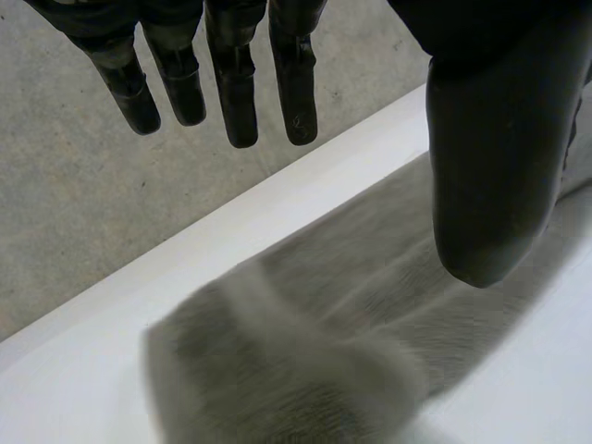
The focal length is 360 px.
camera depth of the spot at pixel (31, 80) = 506 millimeters
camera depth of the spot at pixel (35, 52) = 504 millimeters
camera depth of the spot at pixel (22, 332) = 524 millimeters
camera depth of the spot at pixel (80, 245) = 566 millimeters
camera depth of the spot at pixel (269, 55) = 671 millimeters
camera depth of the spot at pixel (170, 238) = 621 millimeters
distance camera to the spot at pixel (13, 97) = 500 millimeters
